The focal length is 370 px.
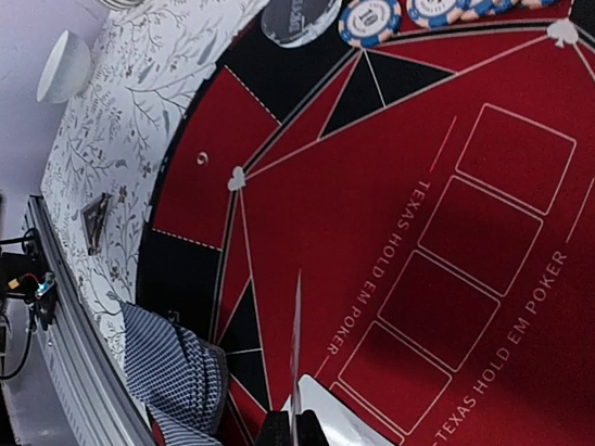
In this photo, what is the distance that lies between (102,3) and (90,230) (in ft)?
1.027

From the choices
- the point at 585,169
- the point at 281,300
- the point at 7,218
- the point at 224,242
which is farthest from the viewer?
the point at 7,218

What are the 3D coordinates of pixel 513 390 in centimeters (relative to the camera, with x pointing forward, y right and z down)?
(12.1, 8.7, 6.6)

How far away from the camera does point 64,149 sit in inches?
19.38

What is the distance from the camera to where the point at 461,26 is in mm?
157

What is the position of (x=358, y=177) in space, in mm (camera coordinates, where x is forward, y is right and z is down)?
(181, 30, -23)

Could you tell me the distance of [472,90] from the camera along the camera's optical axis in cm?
15.1

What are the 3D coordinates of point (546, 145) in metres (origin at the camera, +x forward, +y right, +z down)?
(0.128, 0.104, -0.033)

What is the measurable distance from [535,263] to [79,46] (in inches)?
22.98

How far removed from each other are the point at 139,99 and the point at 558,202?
372 millimetres

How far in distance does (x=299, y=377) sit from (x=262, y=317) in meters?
0.040

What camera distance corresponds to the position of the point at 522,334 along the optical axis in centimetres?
12.4

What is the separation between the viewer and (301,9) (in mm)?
215

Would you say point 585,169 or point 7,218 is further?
point 7,218

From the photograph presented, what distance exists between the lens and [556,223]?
0.402 feet

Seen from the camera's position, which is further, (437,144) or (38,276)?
(38,276)

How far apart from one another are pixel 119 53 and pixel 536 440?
55.3cm

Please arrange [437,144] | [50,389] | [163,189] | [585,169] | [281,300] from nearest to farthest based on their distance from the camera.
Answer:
[585,169], [437,144], [281,300], [163,189], [50,389]

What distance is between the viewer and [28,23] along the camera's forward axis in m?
0.460

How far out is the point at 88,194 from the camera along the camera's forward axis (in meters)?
0.392

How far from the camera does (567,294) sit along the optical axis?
0.116m

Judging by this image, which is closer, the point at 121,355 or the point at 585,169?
the point at 585,169

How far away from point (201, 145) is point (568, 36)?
240 millimetres
